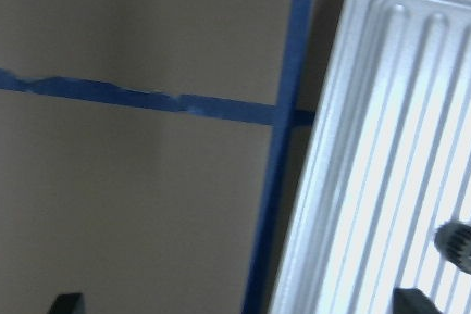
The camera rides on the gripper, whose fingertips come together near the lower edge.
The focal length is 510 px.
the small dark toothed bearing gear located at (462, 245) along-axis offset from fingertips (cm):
8.9
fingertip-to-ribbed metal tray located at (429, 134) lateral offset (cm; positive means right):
+10.3
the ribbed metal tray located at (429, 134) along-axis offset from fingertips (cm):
9.7
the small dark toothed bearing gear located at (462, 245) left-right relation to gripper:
right
